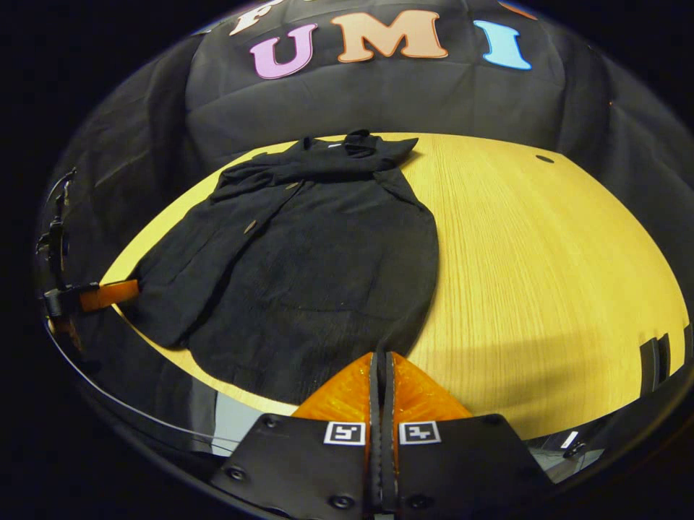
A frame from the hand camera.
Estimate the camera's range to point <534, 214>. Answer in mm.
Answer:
It's roughly 247 millimeters from the lens.
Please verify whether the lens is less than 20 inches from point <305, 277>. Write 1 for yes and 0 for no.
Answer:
1
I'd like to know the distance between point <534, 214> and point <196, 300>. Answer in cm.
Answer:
~42.8 centimeters
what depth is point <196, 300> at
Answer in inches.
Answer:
The camera is 8.2 inches from point <196, 300>.
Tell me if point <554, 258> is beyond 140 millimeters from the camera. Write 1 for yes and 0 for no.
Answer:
1
